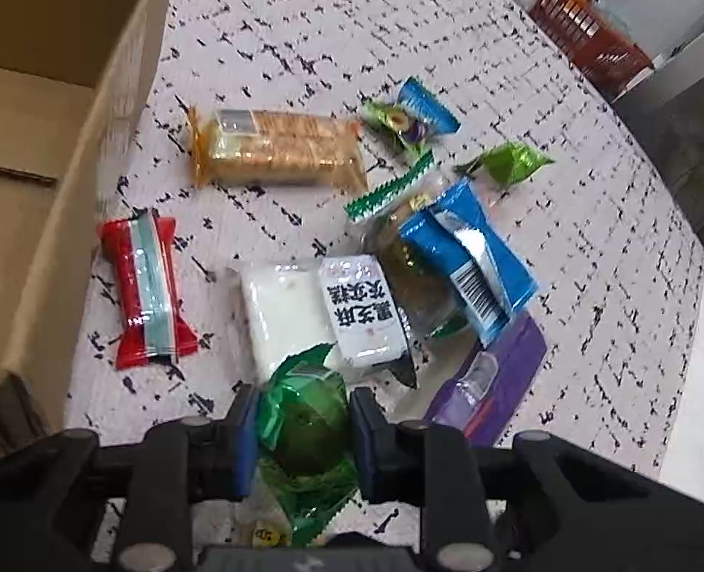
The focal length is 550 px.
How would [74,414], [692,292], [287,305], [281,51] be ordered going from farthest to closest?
[692,292]
[281,51]
[287,305]
[74,414]

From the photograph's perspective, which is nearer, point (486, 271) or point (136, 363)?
point (136, 363)

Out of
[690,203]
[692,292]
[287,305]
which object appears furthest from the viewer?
[690,203]

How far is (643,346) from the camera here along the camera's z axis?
1.214ft

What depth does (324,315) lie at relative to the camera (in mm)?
217

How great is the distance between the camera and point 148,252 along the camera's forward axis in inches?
8.05

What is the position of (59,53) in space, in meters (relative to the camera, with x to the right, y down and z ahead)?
(-0.140, -0.113, 0.218)

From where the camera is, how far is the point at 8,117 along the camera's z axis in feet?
0.682

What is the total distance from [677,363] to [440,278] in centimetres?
28.8

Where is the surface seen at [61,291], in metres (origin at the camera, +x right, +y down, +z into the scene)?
(-0.070, 0.002, 0.118)

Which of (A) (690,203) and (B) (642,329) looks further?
(A) (690,203)

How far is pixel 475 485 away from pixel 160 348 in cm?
14.7

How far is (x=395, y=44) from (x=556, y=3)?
0.321 meters

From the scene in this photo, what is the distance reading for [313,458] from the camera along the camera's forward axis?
134 mm

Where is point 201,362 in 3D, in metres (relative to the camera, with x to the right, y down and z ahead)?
(-0.059, 0.030, 0.208)

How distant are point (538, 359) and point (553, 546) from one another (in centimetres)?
21.5

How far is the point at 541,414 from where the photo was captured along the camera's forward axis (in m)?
0.282

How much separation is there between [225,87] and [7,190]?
0.457 ft

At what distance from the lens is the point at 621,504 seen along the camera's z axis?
0.070 m

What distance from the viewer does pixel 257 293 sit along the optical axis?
0.698 feet

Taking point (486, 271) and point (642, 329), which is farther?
point (642, 329)

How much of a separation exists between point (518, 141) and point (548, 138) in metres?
0.044

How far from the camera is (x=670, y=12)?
74.8cm
